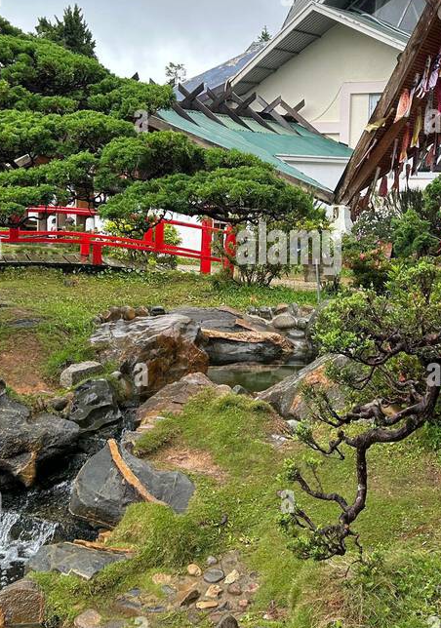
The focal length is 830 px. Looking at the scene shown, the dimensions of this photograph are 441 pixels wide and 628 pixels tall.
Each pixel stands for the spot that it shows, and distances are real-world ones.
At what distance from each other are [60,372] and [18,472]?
2.66 meters

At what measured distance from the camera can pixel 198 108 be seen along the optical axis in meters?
24.9

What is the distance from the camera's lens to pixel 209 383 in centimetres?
1284

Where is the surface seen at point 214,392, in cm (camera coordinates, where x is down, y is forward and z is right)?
(115, 1231, -8)

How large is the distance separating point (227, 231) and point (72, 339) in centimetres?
690

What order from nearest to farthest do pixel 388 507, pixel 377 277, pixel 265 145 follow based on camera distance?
pixel 388 507, pixel 377 277, pixel 265 145

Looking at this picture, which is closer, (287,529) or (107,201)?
(287,529)

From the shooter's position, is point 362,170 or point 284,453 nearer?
point 284,453

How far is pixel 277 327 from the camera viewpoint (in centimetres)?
1736

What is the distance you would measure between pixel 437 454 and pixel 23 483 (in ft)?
18.3

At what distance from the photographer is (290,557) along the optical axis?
316 inches

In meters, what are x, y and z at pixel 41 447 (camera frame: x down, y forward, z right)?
(1.83, 11.81, -2.46)

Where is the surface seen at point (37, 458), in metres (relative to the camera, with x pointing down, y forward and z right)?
(1.98, 11.70, -2.48)

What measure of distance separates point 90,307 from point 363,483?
1152 cm

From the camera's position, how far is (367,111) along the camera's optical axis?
27655 mm

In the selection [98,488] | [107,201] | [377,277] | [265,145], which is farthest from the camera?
[265,145]

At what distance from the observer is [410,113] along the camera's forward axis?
1836 centimetres

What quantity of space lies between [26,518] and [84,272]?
9581 mm

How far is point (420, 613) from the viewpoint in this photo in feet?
20.0

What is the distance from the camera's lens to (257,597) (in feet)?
25.5

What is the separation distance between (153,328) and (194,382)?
265cm

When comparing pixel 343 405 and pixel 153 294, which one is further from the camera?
pixel 153 294

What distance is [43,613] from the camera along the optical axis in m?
8.09
